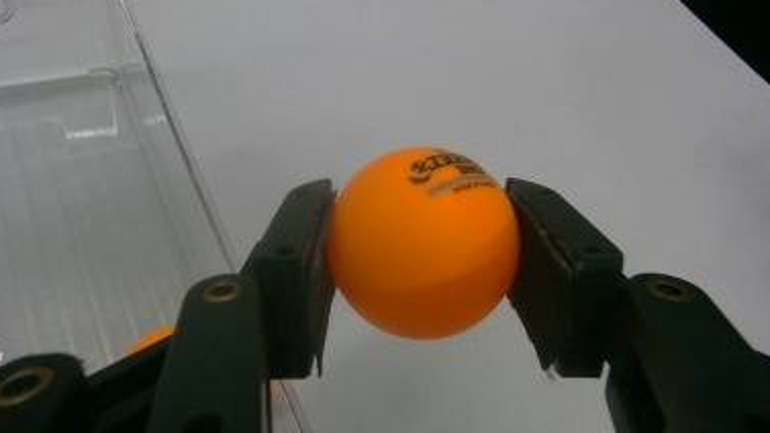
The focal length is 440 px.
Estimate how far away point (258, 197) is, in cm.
22.2
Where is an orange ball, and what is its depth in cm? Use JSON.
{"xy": [425, 233], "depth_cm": 7.0}
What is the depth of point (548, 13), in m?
0.398
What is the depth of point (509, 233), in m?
0.076
